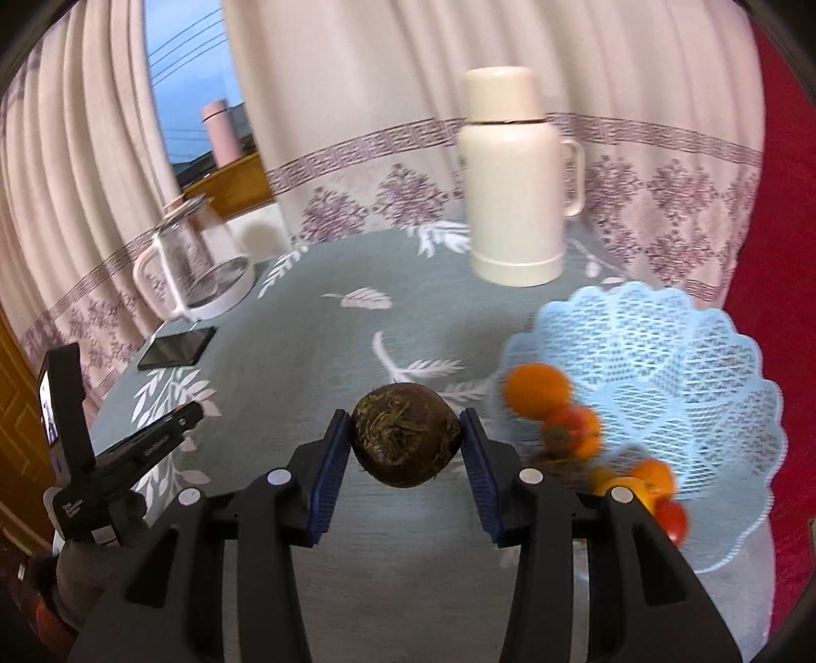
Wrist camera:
I'm about to grab the dark brown fruit. How wide is it (centimetres)?
4.0 cm
What's the range from the camera to the dark brown fruit (centimetres)?
10.3 cm
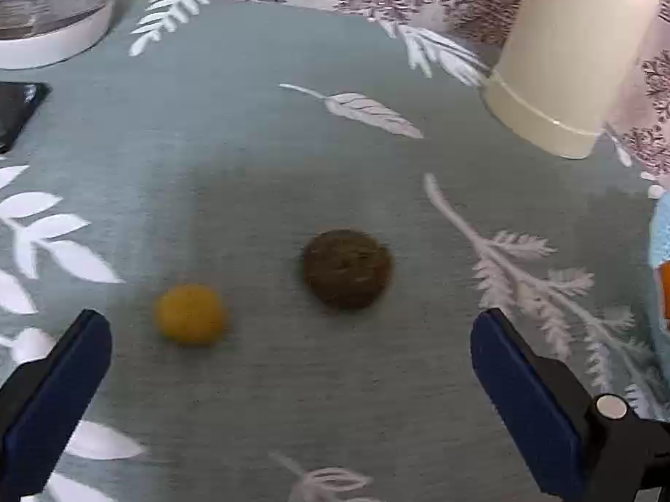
I'm about to grab the small yellow fruit located at 190,314. How wide is it (centimetres)?
3.0 cm
What's the range from the camera to the tablecloth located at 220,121 (centimetres)?
29.4 cm
